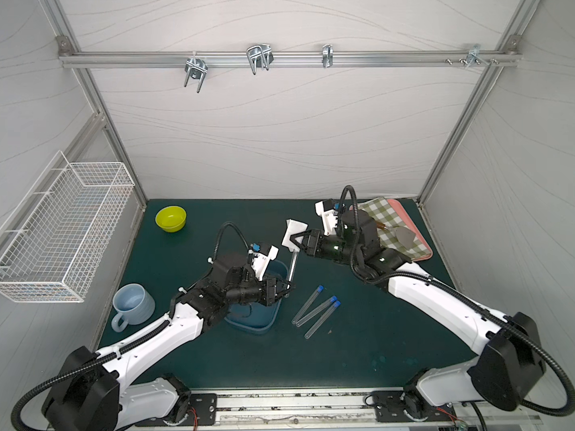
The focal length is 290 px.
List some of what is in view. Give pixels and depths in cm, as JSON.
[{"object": "blue capped test tube", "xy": [321, 289], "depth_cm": 96.8}, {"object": "yellow green bowl", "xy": [170, 219], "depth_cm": 113.9}, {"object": "aluminium cross rail", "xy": [198, 61], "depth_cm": 78.9}, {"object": "aluminium base rail", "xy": [261, 409], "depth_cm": 76.5}, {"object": "blue plastic tub", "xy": [253, 318], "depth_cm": 90.2}, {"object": "wooden handled metal spatula", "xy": [406, 235], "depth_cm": 110.4}]
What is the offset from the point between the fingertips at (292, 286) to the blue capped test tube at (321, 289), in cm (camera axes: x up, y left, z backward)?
-5.2, -10.7, -21.3
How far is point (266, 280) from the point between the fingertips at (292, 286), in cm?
11.2
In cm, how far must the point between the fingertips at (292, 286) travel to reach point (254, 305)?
11.6
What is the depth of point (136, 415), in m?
0.54
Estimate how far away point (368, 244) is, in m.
0.60
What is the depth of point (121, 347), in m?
0.45
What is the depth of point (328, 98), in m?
0.94
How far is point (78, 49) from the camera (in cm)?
81.3
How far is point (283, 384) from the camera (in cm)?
79.1
